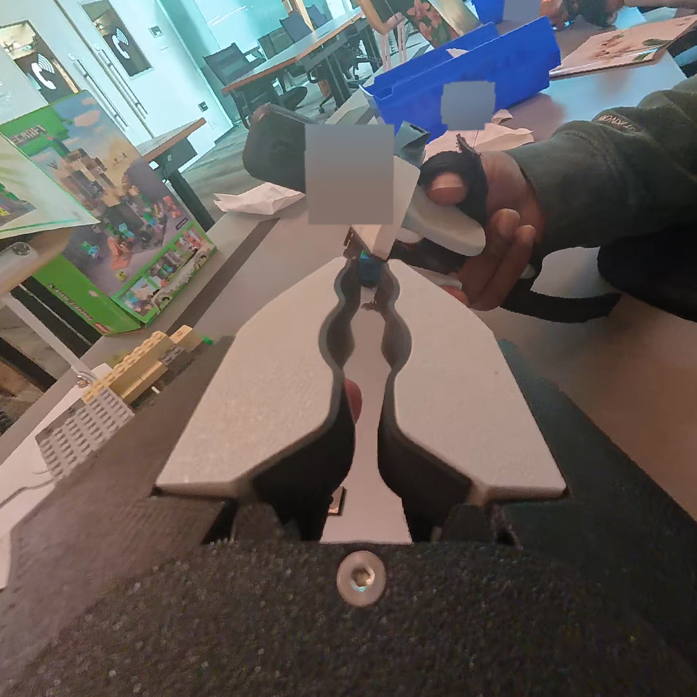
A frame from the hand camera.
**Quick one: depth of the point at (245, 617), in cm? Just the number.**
5.1

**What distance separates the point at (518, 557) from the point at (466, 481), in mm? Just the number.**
14

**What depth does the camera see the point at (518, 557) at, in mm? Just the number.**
54

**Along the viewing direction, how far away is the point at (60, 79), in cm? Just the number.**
407.1

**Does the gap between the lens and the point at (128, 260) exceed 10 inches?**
yes

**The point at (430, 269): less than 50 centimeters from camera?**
yes

